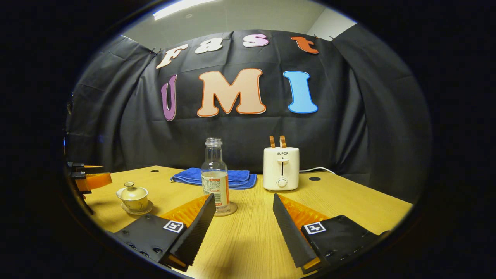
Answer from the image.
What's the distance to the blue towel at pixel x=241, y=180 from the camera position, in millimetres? 466 mm
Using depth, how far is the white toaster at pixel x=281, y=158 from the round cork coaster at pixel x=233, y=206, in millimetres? 219 mm
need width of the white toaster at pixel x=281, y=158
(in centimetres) 11.9 cm
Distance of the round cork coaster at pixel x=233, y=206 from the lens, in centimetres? 28.4 cm
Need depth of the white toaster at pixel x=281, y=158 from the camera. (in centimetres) 38.0 cm
